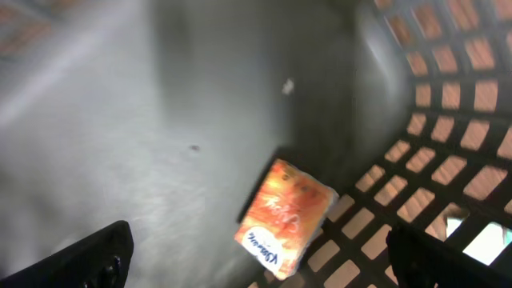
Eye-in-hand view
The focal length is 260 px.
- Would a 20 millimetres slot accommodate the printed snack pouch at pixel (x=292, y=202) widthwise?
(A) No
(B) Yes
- (A) No
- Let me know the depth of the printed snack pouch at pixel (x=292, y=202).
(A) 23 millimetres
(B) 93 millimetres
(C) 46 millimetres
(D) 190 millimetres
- (D) 190 millimetres
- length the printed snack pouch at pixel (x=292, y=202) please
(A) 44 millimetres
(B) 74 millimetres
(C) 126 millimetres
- (B) 74 millimetres
